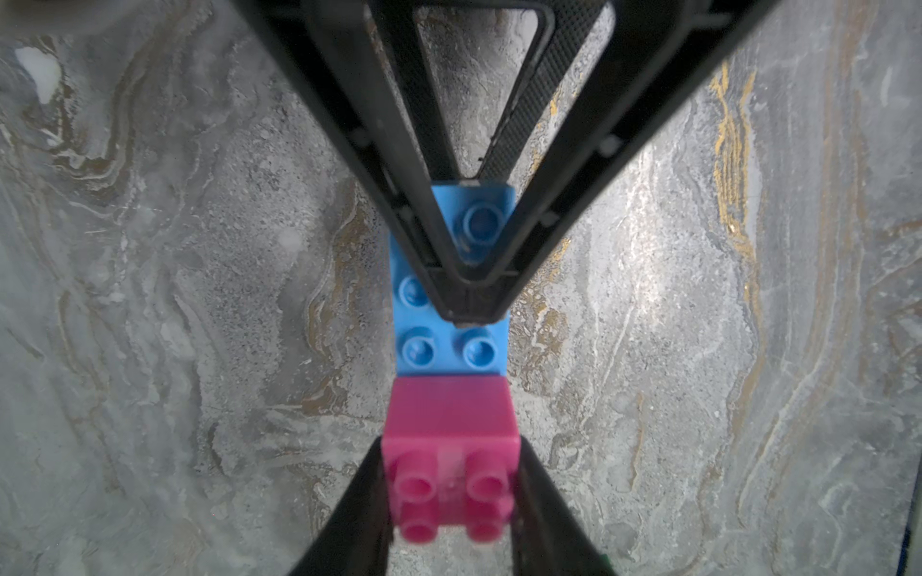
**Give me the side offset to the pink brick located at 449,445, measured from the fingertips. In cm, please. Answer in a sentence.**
The lateral shift required before the jaws line up with the pink brick located at 449,445 is 0.1 centimeters left.

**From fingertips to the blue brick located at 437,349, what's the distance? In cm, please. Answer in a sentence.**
The gap from the gripper tips to the blue brick located at 437,349 is around 3.3 centimeters.

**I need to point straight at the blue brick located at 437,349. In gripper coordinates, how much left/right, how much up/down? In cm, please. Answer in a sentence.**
The in-plane displacement from the gripper axis to the blue brick located at 437,349 amounts to 0.5 centimeters left and 3.2 centimeters up.

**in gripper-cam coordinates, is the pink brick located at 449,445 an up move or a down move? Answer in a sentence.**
As shown by the wrist cam, the gripper reaches the pink brick located at 449,445 in aim by moving up.

